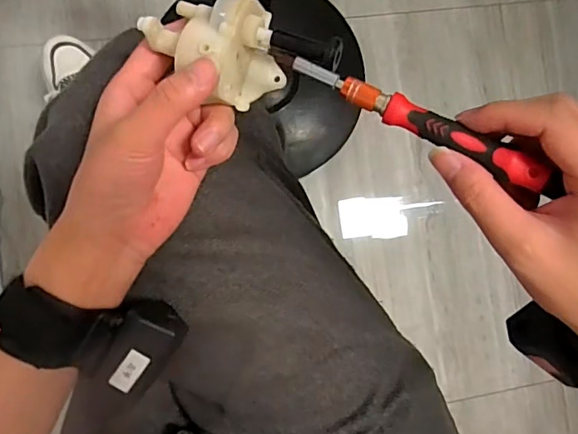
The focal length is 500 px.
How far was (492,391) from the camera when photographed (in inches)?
40.84

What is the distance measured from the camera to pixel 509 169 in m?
0.229

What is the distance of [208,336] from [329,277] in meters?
0.094

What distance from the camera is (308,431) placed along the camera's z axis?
0.359 metres

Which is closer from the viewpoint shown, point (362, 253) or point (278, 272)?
point (278, 272)

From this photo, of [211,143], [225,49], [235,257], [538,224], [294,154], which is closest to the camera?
[538,224]

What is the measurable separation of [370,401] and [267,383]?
7.5cm

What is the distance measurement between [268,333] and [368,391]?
8.7cm

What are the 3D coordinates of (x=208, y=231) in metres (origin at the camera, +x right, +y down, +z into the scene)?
(-0.051, 0.009, 0.331)

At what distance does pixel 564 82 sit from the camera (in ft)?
3.398

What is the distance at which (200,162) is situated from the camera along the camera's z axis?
1.017 feet

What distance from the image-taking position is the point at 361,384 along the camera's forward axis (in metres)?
0.363

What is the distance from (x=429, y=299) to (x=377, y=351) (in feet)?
2.224

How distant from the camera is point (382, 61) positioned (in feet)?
3.311

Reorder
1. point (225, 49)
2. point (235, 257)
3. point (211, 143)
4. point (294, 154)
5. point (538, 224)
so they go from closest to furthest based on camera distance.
point (538, 224) < point (225, 49) < point (211, 143) < point (235, 257) < point (294, 154)

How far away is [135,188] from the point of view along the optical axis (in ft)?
0.895

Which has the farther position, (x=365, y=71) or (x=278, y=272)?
(x=365, y=71)

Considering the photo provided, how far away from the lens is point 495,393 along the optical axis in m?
1.032

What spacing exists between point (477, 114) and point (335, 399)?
0.225 metres

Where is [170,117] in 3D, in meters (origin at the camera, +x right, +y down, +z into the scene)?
(-0.058, -0.050, 0.253)

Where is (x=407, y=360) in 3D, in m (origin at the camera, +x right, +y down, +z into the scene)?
(0.095, 0.114, 0.402)

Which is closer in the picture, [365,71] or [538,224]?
[538,224]

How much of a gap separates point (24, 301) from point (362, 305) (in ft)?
0.732
